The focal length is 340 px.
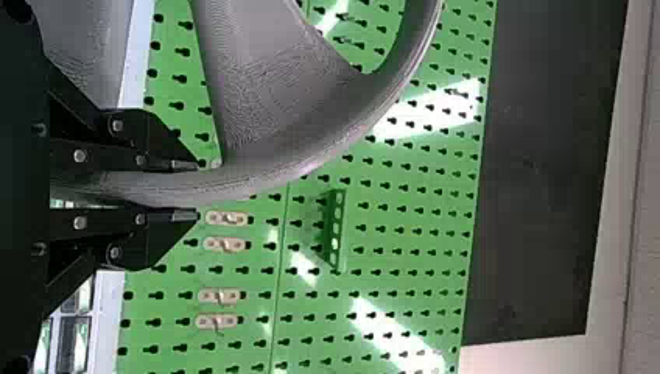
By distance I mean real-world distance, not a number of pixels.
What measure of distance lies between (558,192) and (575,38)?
1.595ft

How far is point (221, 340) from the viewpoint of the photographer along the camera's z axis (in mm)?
650

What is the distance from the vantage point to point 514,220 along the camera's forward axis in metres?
1.00

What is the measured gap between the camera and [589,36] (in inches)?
41.86

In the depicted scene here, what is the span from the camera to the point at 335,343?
735mm

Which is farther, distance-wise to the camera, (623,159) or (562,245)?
(623,159)

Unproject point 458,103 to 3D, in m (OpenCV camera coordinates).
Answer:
(0.315, -0.215, 0.832)

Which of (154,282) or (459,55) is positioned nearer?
(154,282)

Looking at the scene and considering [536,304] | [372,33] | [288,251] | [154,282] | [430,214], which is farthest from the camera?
[536,304]

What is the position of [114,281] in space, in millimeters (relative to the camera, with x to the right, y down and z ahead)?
(-337, 141, 517)

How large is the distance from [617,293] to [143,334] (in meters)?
1.52

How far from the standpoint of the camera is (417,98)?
0.79m

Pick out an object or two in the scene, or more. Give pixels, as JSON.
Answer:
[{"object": "wheel", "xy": [257, 176]}]

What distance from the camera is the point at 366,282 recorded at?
758 millimetres

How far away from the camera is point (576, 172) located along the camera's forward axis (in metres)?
1.09

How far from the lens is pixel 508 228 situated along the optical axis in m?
0.99

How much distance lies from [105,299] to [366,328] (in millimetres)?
519

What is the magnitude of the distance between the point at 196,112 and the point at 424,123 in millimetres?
501
